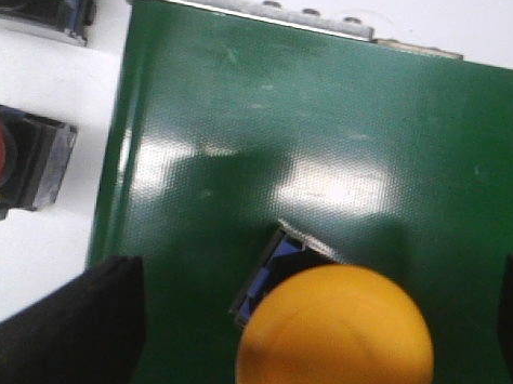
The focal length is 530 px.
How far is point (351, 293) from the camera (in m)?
0.107
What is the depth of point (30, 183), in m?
0.198
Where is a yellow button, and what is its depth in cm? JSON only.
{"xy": [337, 356], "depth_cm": 10.4}
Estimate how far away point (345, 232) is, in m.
0.175
